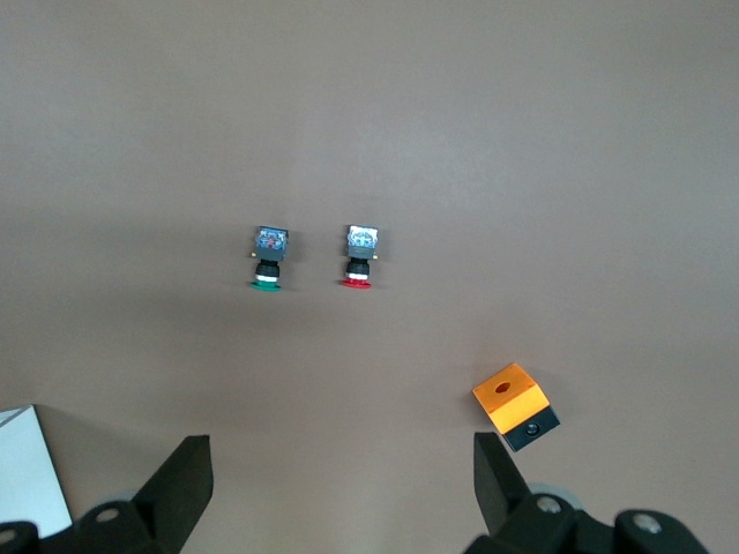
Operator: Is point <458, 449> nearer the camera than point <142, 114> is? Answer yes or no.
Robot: no
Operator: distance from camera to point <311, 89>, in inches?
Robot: 21.2 inches
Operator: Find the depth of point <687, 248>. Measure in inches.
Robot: 23.7 inches
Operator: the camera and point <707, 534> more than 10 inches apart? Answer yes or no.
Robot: yes
